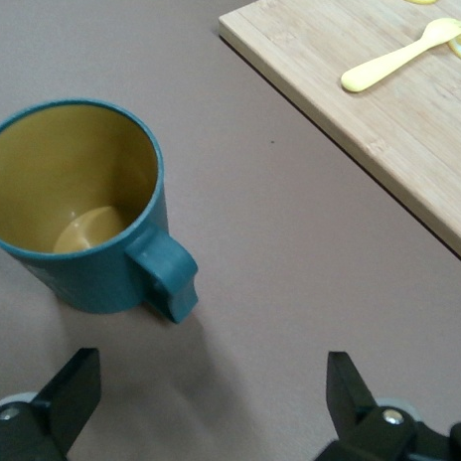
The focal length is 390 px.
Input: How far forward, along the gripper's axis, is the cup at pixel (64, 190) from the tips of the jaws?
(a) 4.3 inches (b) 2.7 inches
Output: b
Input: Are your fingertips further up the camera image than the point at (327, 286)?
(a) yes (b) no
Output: b
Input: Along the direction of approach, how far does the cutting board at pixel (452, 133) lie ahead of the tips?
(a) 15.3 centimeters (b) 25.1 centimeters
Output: a
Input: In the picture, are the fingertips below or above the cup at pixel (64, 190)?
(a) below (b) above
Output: a
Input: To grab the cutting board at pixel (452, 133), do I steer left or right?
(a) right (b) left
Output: a
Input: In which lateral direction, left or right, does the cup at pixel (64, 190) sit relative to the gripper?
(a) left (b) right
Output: a
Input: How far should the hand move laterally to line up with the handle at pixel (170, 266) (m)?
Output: left: 0.018 meters
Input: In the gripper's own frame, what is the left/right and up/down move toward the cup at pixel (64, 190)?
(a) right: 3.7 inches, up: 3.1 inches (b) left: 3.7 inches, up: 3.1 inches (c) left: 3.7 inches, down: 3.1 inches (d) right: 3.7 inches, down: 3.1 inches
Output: b
